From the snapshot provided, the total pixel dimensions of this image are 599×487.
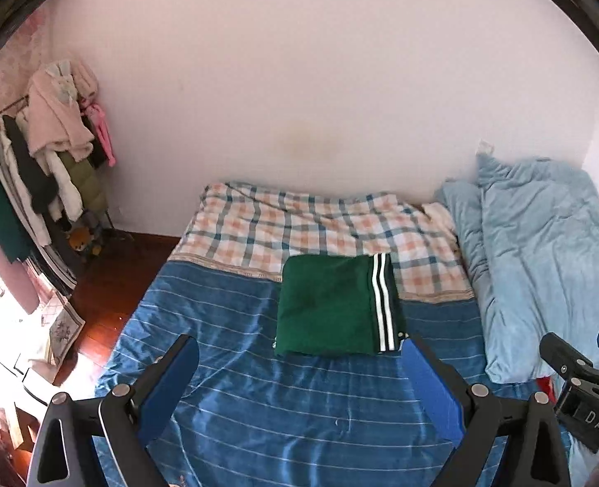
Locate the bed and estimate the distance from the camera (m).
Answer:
(297, 416), 0.469 m

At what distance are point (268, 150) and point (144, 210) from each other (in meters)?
0.915

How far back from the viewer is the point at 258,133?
3.260 ft

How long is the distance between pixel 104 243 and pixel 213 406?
165.9 centimetres

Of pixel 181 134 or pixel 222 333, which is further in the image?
pixel 181 134

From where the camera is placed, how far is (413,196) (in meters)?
1.068

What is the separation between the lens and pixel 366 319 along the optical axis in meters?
0.523

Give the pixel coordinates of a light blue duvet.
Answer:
(545, 262)

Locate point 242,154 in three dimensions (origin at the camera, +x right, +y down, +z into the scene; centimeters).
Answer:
(-25.4, -40.3, 106.5)

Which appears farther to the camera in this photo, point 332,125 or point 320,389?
point 332,125

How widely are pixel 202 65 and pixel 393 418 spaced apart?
1.336 meters

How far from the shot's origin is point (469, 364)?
531 millimetres

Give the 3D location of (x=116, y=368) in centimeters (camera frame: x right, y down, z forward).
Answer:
(-48.3, 31.6, 47.1)

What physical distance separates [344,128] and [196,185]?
2.550ft

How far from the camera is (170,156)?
1.103 metres

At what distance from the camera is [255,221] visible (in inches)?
36.83

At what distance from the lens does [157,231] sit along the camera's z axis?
1.467 m

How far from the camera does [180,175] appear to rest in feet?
3.851

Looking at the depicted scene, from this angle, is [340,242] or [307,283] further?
[340,242]
